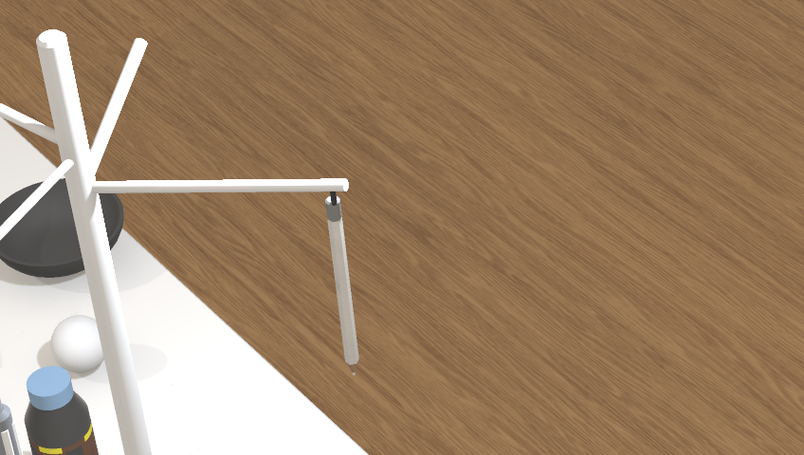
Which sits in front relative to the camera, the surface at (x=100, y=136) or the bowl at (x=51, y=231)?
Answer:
the surface at (x=100, y=136)
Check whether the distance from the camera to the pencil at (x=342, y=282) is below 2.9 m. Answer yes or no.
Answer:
yes
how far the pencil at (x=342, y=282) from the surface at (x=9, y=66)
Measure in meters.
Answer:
2.08 m
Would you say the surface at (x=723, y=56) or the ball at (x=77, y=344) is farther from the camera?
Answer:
the surface at (x=723, y=56)
